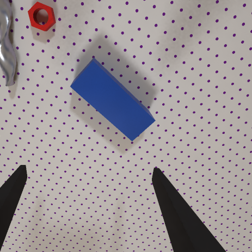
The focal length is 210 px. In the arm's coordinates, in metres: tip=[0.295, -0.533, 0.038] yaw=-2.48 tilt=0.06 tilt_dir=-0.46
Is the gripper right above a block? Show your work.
Block: pixel (112, 99)
Going straight down, the gripper lands at: (93, 124)
Gap right in the image ~ 0.013 m
Gap up in the image ~ 0.030 m
Image right, in the arm's axes = (cos(yaw), sin(yaw)) = (cos(-2.48), sin(-2.48)) = (-0.789, -0.614)
Image up, in the arm's axes = (-sin(yaw), cos(yaw)) = (0.614, -0.789)
Move = gap right * image right + gap up * image up = 0.013 * (-0.789, -0.614) + 0.030 * (0.614, -0.789) = (0.008, -0.032) m
Target = tip + move = (0.295, -0.533) + (0.008, -0.032) = (0.303, -0.565) m
Distance to move = sqrt(0.008**2 + (-0.032)**2) = 0.033 m
Lined up (within 0.02 m)? 0.033 >= 0.02, so no
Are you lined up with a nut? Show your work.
Nut: pixel (34, 19)
Going straight down, the gripper lands at: (93, 124)
Gap right in the image ~ -0.043 m
Gap up in the image ~ 0.082 m
Image right, in the arm's axes = (cos(yaw), sin(yaw)) = (cos(-2.48), sin(-2.48)) = (-0.789, -0.614)
Image up, in the arm's axes = (-sin(yaw), cos(yaw)) = (0.614, -0.789)
Move = gap right * image right + gap up * image up = -0.043 * (-0.789, -0.614) + 0.082 * (0.614, -0.789) = (0.084, -0.038) m
Target = tip + move = (0.295, -0.533) + (0.084, -0.038) = (0.379, -0.571) m
Distance to move = sqrt(0.084**2 + (-0.038)**2) = 0.092 m
Lined up (within 0.02 m)? 0.092 >= 0.02, so no
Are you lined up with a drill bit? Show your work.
Drill bit: pixel (3, 25)
Going straight down, the gripper lands at: (93, 124)
Gap right in the image ~ -0.064 m
Gap up in the image ~ 0.077 m
Image right, in the arm's axes = (cos(yaw), sin(yaw)) = (cos(-2.48), sin(-2.48)) = (-0.789, -0.614)
Image up, in the arm's axes = (-sin(yaw), cos(yaw)) = (0.614, -0.789)
Move = gap right * image right + gap up * image up = -0.064 * (-0.789, -0.614) + 0.077 * (0.614, -0.789) = (0.098, -0.021) m
Target = tip + move = (0.295, -0.533) + (0.098, -0.021) = (0.393, -0.554) m
Distance to move = sqrt(0.098**2 + (-0.021)**2) = 0.100 m
Lined up (within 0.02 m)? 0.100 >= 0.02, so no
